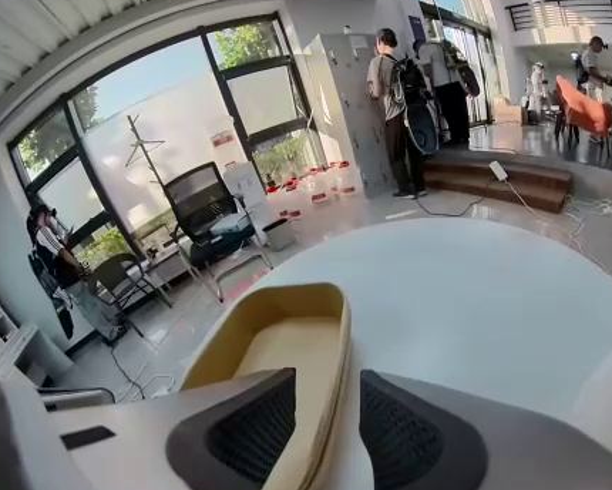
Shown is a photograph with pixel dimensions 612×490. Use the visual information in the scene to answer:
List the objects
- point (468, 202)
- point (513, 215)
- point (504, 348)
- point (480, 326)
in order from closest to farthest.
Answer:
point (504, 348) < point (480, 326) < point (513, 215) < point (468, 202)

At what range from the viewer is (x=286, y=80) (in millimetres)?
2295

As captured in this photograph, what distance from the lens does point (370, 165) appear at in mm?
2196

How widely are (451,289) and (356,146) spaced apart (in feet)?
7.217

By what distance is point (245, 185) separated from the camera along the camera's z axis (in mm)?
1947

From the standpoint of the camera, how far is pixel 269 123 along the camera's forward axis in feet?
7.830

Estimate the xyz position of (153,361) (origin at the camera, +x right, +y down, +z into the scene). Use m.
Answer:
(-1.090, 0.767, 1.229)

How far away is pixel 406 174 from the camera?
6.276 ft

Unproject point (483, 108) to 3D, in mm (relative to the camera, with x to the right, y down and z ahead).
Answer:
(3742, -3143, 3439)

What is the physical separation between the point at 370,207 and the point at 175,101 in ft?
7.672

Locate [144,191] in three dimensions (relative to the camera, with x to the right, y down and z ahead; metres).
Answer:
(-1.749, -0.603, 2.086)

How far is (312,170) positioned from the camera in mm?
2312

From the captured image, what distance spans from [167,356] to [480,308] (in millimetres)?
1683

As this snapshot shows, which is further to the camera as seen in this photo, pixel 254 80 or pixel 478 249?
pixel 254 80

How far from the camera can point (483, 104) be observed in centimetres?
341.8

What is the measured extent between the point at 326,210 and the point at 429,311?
2.235 m

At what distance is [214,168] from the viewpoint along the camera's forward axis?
165.4 cm

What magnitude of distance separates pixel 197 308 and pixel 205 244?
56.0 centimetres

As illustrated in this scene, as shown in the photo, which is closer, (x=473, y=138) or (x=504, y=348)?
(x=504, y=348)

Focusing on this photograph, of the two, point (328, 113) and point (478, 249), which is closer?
point (478, 249)

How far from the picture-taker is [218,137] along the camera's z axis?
70.93 inches

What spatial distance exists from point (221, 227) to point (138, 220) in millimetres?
1430

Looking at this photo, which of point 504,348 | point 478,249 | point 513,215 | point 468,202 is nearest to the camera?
point 504,348
